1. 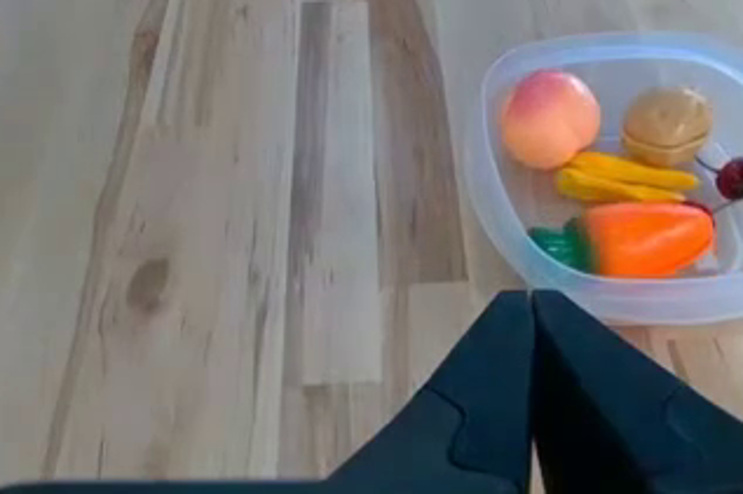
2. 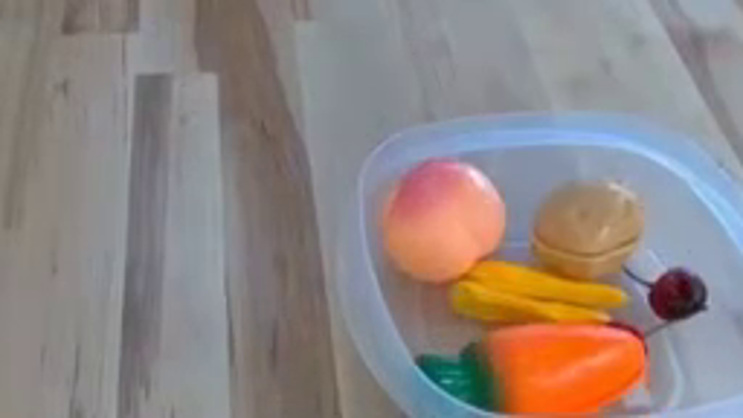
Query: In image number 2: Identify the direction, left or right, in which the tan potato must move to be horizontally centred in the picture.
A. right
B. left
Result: B
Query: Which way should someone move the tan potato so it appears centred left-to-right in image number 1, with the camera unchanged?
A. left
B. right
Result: A
